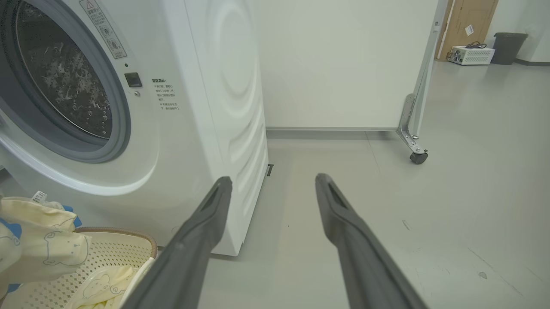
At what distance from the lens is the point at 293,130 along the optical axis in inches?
41.45

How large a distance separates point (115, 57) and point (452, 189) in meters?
0.985

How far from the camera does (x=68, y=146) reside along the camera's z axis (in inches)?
17.77

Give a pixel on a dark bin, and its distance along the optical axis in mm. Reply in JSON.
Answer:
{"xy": [509, 47], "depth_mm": 2119}

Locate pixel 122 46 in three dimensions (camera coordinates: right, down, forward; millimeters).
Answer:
(-214, -152, 296)

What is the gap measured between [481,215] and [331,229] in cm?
81.7

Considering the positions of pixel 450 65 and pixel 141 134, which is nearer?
pixel 141 134

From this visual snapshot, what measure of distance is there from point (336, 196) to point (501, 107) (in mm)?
1812

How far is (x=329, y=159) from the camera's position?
36.46 inches

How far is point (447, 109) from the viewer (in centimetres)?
127.3

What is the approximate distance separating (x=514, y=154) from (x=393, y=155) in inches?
19.80

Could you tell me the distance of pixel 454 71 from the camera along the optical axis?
200.4 cm

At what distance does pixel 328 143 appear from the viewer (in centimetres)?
103.4

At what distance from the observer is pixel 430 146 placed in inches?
37.47

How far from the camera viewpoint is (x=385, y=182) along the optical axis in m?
0.783

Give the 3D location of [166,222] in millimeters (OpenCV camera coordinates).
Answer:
(-253, 162, 502)

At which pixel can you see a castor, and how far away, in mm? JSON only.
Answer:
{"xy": [417, 157], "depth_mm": 841}

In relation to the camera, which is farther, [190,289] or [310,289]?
[310,289]

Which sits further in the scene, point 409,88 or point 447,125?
point 447,125
